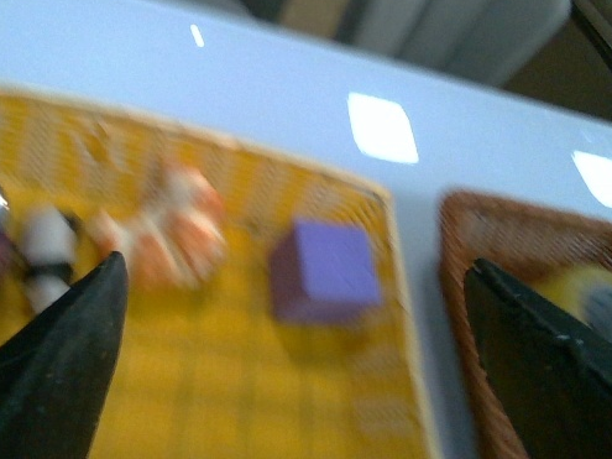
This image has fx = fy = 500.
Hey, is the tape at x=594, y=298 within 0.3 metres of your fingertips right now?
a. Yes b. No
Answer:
b.
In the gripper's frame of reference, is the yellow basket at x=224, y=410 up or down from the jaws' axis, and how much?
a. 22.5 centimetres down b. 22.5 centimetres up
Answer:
a.
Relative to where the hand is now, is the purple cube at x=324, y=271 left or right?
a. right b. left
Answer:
a.
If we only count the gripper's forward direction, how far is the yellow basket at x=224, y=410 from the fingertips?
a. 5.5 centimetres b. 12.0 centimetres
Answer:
b.
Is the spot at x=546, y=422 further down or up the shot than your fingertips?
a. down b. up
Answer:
a.
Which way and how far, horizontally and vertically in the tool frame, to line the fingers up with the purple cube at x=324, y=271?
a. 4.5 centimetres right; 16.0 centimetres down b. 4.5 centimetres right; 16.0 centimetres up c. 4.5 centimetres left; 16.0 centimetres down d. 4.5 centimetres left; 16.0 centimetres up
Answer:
a.
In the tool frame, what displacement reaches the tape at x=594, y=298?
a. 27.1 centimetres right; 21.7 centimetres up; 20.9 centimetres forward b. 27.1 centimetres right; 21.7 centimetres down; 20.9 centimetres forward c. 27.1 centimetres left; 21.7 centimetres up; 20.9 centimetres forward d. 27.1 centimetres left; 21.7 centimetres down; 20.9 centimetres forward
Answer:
b.
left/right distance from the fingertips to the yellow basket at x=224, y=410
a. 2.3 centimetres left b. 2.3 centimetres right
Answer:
a.
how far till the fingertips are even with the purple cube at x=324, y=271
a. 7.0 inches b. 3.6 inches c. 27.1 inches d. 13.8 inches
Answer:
a.
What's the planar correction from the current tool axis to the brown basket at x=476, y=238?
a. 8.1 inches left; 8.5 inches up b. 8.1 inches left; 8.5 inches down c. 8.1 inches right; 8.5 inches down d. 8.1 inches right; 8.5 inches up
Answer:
c.
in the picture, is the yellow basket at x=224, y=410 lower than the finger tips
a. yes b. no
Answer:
a.
